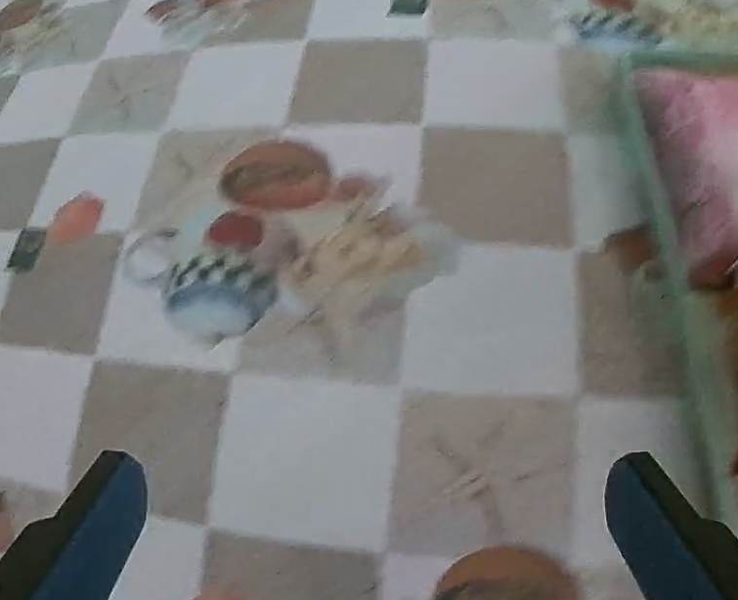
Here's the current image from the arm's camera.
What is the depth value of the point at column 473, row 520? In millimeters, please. approximately 199 millimeters
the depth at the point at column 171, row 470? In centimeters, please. approximately 21.9 centimeters
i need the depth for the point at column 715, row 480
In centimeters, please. approximately 17.1 centimeters
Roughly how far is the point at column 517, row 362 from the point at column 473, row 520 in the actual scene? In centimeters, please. approximately 6.1 centimeters
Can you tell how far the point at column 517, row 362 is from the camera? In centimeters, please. approximately 22.0 centimeters
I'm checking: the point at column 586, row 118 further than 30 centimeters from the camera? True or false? false
